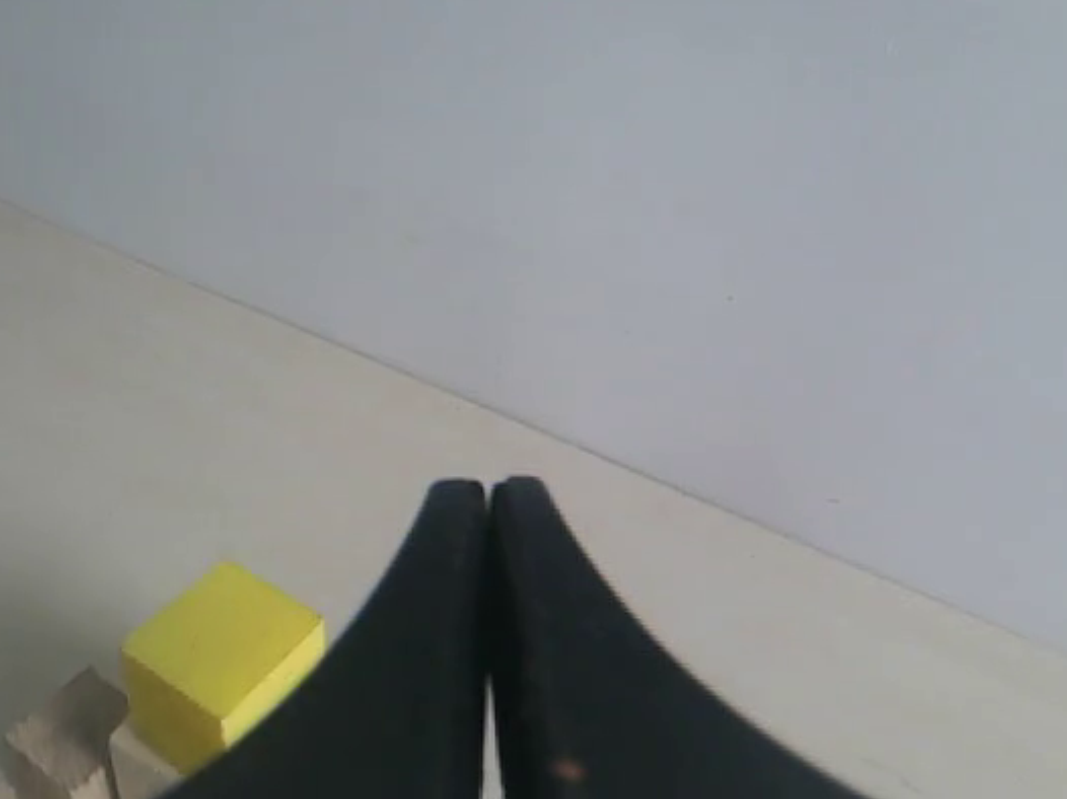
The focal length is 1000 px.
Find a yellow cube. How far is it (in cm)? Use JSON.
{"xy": [224, 654], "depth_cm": 41.8}
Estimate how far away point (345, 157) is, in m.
0.750
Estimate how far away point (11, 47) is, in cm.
90.6
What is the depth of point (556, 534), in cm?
10.0
